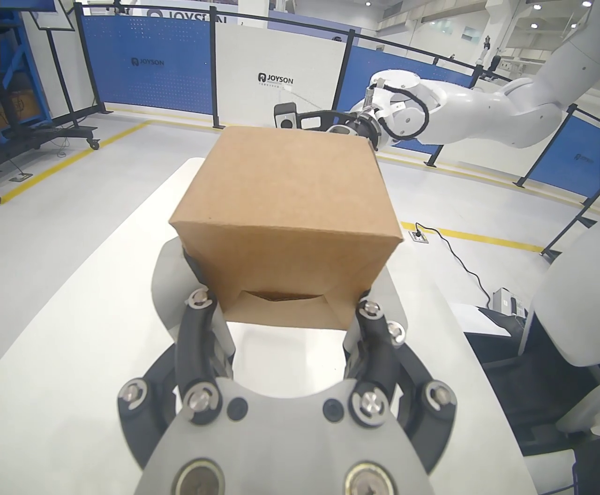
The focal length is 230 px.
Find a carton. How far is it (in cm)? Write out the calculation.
Position in the image: (286, 211)
Edge pixels: (170, 219), (402, 237)
Size in pixels = sqrt((402 - 170)^2 + (237 - 219)^2) = 233 px
Real size ≈ 8.1 cm
Distance = focal length * real size / size in pixels = 230 * 8.1 / 233 = 8.0 cm
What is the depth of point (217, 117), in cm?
279.1
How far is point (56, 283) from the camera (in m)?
0.947
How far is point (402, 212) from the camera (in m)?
1.926
